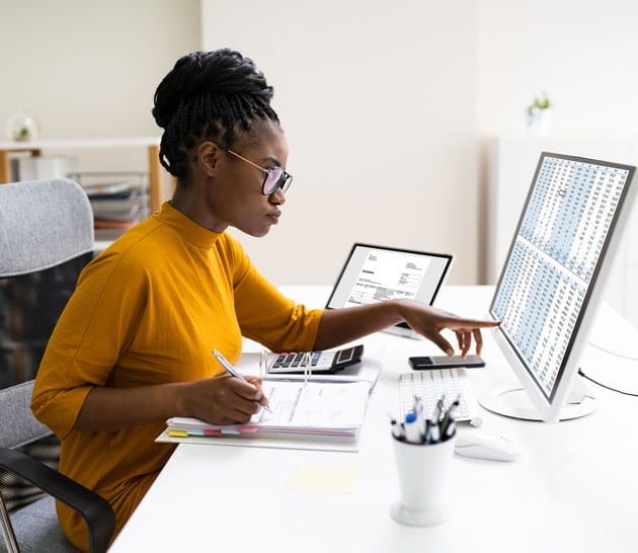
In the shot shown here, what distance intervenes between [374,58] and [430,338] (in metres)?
2.15

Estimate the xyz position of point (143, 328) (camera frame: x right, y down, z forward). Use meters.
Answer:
(-0.29, 0.09, 1.30)

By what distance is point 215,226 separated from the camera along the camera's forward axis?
1466 millimetres

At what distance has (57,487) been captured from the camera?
1.16 m

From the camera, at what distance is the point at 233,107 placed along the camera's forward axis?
54.7 inches

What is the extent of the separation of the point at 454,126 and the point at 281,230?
35.6 inches

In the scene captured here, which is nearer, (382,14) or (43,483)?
(43,483)

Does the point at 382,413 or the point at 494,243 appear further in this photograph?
the point at 494,243

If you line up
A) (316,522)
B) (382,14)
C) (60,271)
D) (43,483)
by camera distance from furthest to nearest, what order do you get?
1. (382,14)
2. (60,271)
3. (43,483)
4. (316,522)

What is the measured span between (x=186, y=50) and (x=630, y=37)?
202 centimetres

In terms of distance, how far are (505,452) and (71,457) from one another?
72 cm

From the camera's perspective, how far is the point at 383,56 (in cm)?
347

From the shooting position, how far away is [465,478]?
1084mm

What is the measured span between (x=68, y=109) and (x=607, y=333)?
2747 mm

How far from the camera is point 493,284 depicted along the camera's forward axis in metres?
3.57

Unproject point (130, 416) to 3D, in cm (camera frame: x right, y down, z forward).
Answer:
(-30, 22, 125)

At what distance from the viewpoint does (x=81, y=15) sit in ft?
11.8

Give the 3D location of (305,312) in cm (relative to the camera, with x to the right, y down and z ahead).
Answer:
(-3, 8, 175)

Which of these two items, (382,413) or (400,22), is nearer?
(382,413)

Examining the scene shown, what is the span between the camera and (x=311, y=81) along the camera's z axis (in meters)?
3.50

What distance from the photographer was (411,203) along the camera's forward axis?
11.8 ft

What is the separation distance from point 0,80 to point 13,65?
97 mm

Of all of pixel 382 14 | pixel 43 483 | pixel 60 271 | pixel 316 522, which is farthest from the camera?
pixel 382 14
